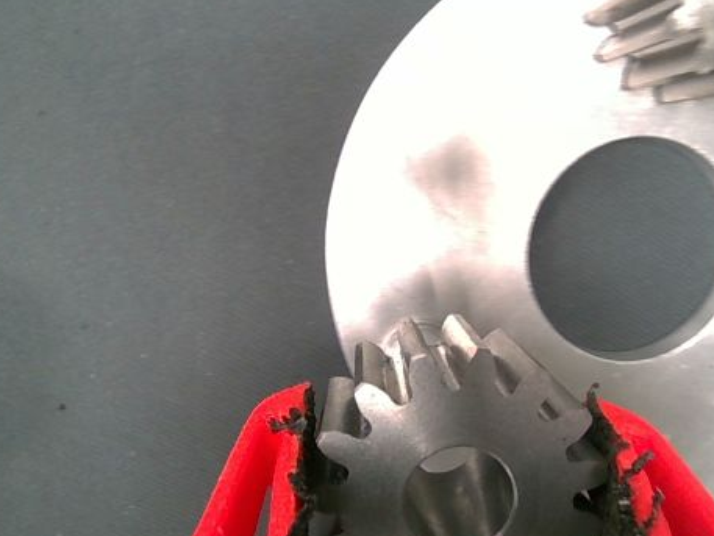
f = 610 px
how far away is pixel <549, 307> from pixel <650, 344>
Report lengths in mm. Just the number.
29
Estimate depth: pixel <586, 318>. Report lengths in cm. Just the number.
14.8
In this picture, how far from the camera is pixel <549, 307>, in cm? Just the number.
14.7
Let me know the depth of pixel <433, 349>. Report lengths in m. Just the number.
0.088
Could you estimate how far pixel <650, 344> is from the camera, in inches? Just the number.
5.9
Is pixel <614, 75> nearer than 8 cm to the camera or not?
Nope
